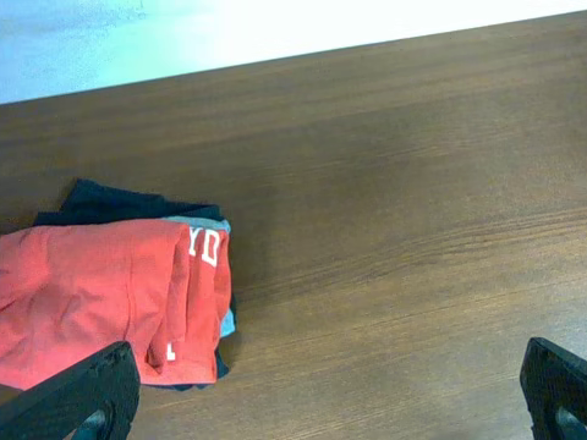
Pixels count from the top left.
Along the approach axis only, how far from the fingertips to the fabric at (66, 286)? 0.269 meters.
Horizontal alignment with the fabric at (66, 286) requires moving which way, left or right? Left.
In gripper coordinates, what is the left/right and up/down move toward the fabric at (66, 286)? 0.279 meters left / 0.172 meters down.
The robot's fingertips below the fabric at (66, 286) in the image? Yes.
